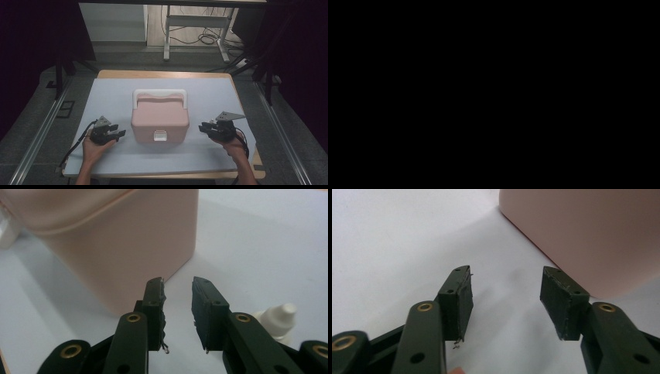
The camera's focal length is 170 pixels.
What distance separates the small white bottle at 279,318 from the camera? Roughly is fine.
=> approx. 0.10 meters
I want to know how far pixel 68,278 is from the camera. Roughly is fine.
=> approx. 0.25 meters
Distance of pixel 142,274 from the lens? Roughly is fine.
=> approx. 0.17 meters
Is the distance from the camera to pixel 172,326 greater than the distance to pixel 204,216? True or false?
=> false
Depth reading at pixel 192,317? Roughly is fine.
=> approx. 0.19 meters
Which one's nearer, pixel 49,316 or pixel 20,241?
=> pixel 49,316
